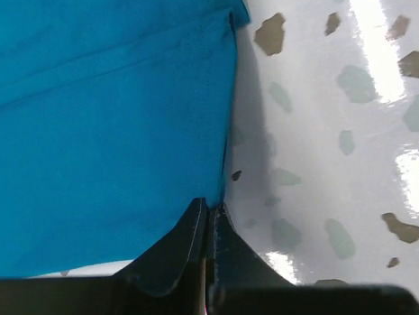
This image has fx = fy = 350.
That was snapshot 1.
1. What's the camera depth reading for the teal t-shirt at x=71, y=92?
About 19.5 cm.
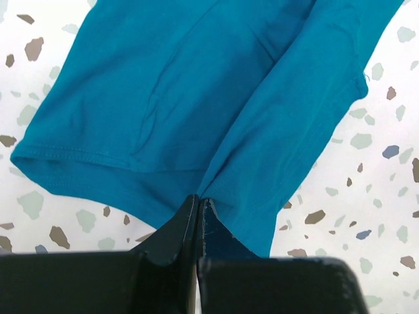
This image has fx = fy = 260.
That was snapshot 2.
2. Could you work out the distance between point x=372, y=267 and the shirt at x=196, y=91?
About 25.5 cm.
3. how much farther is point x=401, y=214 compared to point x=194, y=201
About 12.0 cm.
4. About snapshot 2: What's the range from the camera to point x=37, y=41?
About 20.1 cm.
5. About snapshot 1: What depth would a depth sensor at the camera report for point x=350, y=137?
About 16.1 cm.
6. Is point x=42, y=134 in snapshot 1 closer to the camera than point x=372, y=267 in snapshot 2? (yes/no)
Yes.
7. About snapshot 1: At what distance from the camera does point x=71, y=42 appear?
About 19.1 cm.
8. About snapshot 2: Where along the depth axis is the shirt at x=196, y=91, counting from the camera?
About 21.2 cm.
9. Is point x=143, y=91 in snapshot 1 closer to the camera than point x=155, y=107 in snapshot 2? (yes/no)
Yes.
